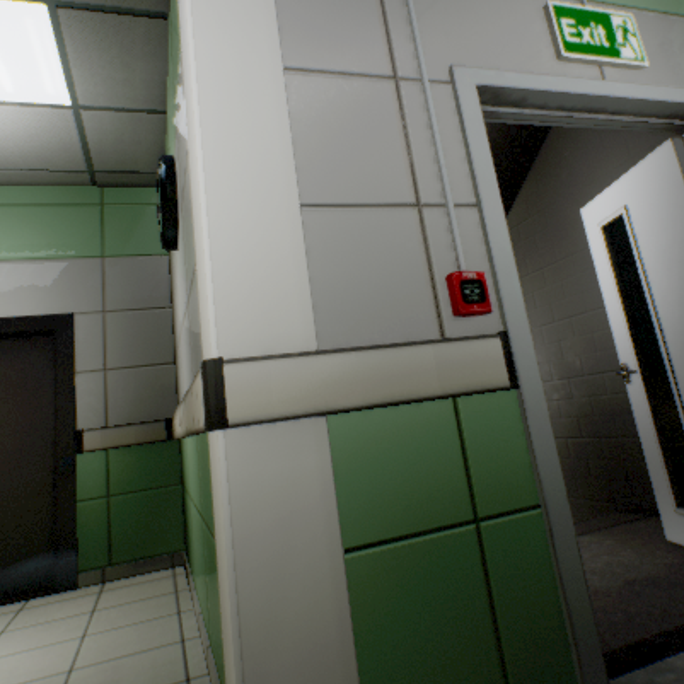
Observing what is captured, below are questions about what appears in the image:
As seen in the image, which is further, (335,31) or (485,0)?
(485,0)

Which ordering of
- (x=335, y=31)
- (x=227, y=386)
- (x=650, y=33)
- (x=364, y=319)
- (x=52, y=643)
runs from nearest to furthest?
(x=227, y=386) < (x=364, y=319) < (x=335, y=31) < (x=650, y=33) < (x=52, y=643)

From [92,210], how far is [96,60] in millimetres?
1870

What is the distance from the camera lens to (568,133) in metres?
4.39

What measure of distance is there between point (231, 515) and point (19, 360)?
3.97 metres

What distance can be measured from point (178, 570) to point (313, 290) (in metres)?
3.61

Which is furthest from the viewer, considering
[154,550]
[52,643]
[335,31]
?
[154,550]

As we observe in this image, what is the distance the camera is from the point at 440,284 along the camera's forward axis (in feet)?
5.86

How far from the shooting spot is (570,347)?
4720 millimetres

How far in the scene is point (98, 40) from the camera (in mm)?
3044

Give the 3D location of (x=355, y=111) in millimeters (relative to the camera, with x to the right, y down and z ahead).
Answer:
(47, -801, 1799)

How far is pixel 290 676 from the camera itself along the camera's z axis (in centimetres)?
144

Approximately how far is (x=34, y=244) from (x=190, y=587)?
306 cm

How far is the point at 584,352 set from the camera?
15.0 feet

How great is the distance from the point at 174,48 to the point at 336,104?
4.61 ft

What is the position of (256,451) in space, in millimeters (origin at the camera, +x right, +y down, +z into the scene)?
(-224, 277, 1495)

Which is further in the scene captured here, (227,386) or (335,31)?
(335,31)

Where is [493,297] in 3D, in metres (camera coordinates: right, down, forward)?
(0.52, -0.16, 1.84)

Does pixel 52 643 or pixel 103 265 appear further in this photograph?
pixel 103 265

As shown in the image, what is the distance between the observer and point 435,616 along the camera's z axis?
1.60m

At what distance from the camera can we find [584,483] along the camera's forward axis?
4.79m

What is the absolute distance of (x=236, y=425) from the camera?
1.47 meters

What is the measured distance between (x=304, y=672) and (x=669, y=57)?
9.27ft
